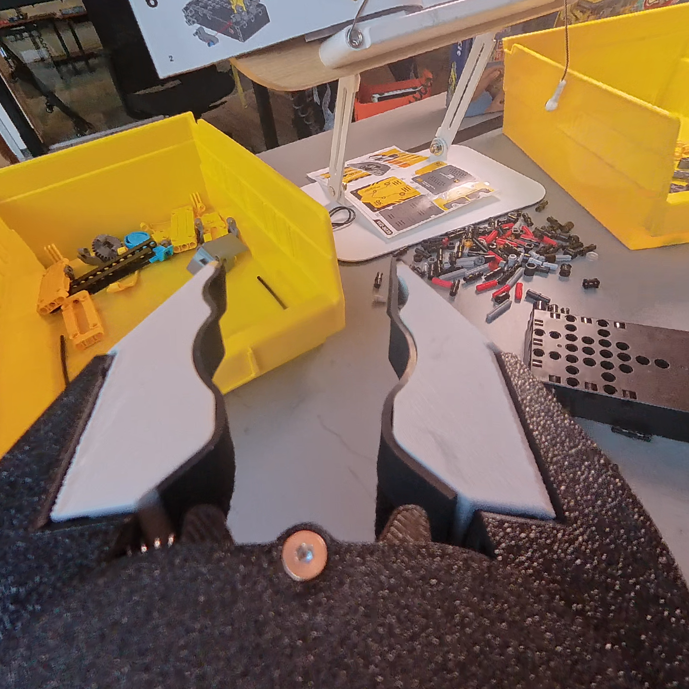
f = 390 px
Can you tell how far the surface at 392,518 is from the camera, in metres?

0.06 m

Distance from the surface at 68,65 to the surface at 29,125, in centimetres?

387 cm

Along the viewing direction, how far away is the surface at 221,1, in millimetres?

201 mm

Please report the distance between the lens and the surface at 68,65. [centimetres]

395 cm

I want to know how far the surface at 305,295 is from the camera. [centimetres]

28 cm

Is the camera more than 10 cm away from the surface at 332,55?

yes

